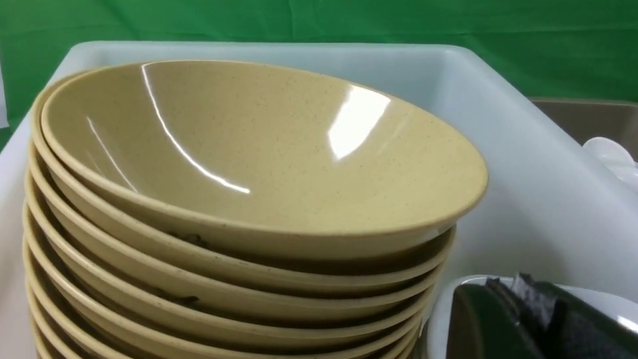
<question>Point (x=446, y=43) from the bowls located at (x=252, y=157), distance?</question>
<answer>approx 0.367 metres</answer>
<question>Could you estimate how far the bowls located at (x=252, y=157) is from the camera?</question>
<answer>Maybe 0.391 metres.</answer>
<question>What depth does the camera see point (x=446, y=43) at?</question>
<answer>The depth is 0.677 metres.</answer>
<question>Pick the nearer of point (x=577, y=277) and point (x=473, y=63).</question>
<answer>Point (x=577, y=277) is in front.</answer>
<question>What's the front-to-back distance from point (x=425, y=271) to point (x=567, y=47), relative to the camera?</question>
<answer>Looks like 0.430 metres.</answer>
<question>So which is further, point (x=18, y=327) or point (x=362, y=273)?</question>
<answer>I'd go with point (x=18, y=327).</answer>
